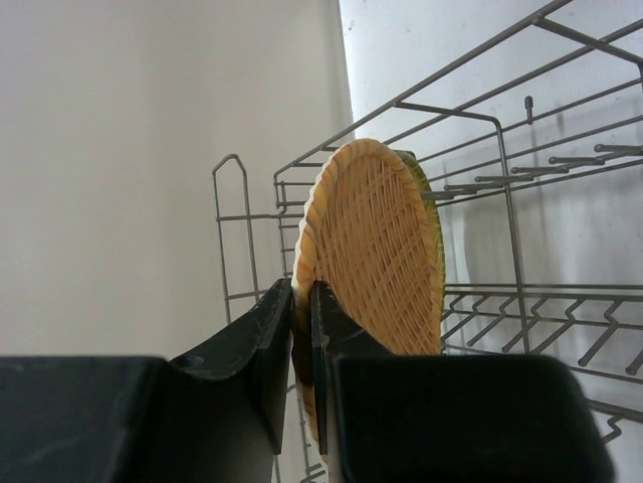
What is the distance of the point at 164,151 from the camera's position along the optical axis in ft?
1.598

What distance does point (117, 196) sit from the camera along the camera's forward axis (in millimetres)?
456

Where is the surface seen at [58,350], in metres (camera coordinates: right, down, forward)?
(-0.281, 0.110, 0.413)

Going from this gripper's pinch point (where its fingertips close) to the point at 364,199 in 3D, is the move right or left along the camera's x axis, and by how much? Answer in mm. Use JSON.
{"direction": "right", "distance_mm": 26}

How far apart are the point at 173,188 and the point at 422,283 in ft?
1.202

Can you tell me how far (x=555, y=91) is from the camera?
13.63 inches

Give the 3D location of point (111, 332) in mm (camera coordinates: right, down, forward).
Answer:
(-239, 96, 438)

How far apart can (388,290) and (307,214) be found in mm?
84

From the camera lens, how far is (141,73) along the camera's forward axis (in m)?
0.482

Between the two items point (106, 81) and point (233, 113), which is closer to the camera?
point (106, 81)

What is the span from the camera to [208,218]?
50.6 cm

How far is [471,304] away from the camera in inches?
16.82

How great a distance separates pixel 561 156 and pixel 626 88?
0.066 meters

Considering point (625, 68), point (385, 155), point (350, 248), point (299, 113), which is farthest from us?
point (299, 113)

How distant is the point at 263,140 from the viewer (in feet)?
1.820

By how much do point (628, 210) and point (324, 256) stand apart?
280 millimetres

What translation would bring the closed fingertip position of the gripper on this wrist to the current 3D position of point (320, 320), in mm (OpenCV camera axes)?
(5, 3, -48)

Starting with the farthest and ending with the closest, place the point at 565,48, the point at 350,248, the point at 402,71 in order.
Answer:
the point at 402,71, the point at 565,48, the point at 350,248

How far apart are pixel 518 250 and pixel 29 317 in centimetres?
50.2

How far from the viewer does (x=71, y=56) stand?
1.463 feet

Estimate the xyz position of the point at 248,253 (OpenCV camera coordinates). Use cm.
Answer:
(-10.0, 0.8, 52.6)

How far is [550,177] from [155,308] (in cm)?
44.2

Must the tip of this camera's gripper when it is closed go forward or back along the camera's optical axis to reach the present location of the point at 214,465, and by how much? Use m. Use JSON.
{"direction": "back", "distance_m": 0.103}

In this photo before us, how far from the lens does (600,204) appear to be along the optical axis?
12.63 inches

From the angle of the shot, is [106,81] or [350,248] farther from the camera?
[106,81]

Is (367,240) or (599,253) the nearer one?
(367,240)

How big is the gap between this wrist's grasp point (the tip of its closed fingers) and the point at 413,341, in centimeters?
9.7
